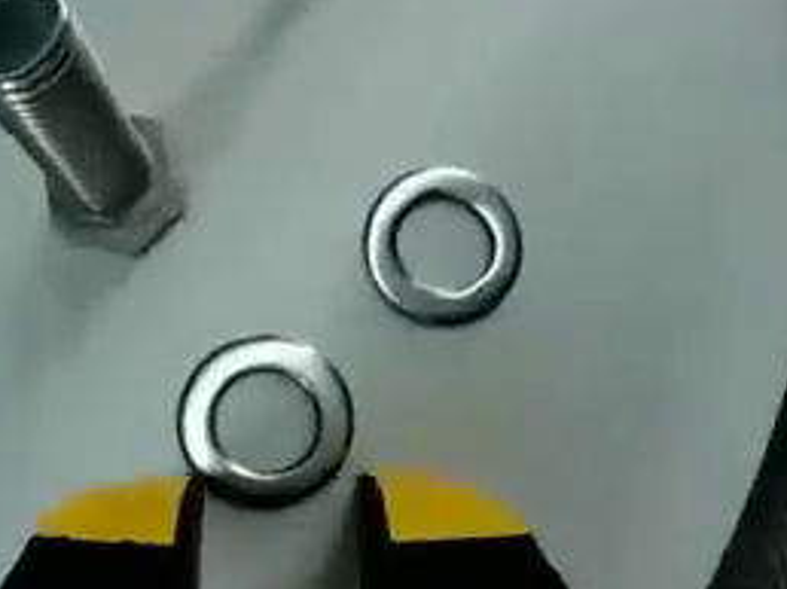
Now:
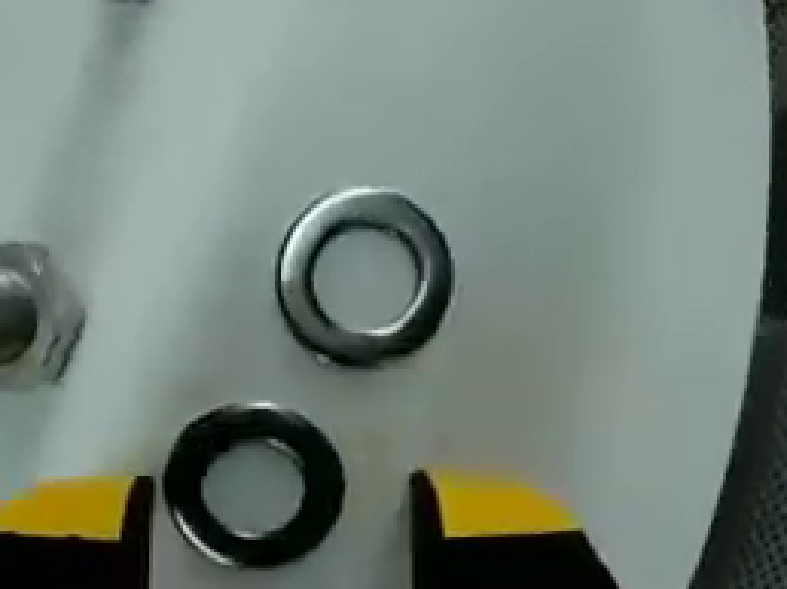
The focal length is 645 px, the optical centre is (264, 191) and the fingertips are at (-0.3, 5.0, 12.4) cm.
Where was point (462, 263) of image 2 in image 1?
[528, 260]
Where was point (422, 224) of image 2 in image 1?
[505, 215]
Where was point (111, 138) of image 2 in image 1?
[258, 75]
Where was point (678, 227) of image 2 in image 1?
[725, 293]
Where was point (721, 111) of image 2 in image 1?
[780, 208]
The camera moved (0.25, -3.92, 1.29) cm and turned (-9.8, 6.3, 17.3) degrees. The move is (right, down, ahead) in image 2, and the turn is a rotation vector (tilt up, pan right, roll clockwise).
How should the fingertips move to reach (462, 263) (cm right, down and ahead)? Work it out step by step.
Match in image 1: (528, 260)
Lens distortion: significant, but it mostly cancels in the depth
Corrected for the turn = (528, 260) rotated by (9.8, -6.3, -17.3) degrees = (443, 82)
Shift in y = 82 - 263 = -181 px
Pixels from centre = 82 - 191 = -109 px
Depth = (focal length · move down - pixels from centre · move ahead) / shift = (645 · (-3.92) - (-109) · 1.29) / (-181) = (-2528.4 - (-140.61)) / (-181) = -2387.79 / (-181) = 13.2 cm
Right of the camera ≈ 4.2 cm
Down from the camera ≈ 1.5 cm
From the fingertips = (right, down, depth) - fingertips = (4.2, 1.5, 13.2) - (-0.3, 5.0, 12.4) = (4.5, -3.5, 0.8) cm
If I closed now, would that point be between the fingertips? no
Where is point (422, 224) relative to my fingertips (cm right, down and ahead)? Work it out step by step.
Match in image 1: (505, 215)
Lens distortion: small
Corrected for the turn = (505, 215) rotated by (9.8, -6.3, -17.3) degrees = (411, 45)
Shift in y = 45 - 224 = -179 px
Pixels from centre = 45 - 191 = -146 px
Depth = (focal length · move down - pixels from centre · move ahead) / shift = (645 · (-3.92) - (-146) · 1.29) / (-179) = (-2528.4 - (-188.34)) / (-179) = -2340.06 / (-179) = 13.1 cm
Right of the camera = (x - centre x) · depth / focal length = (422 - 264) · 13.1 / 645 = 3.2 cm
Down from the camera = (y - centre y) · depth / focal length = (224 - 191) · 13.1 / 645 = 0.7 cm
From the fingertips = (right, down, depth) - fingertips = (3.2, 0.7, 13.1) - (-0.3, 5.0, 12.4) = (3.5, -4.3, 0.7) cm
If I closed now, would that point be between the fingertips? no
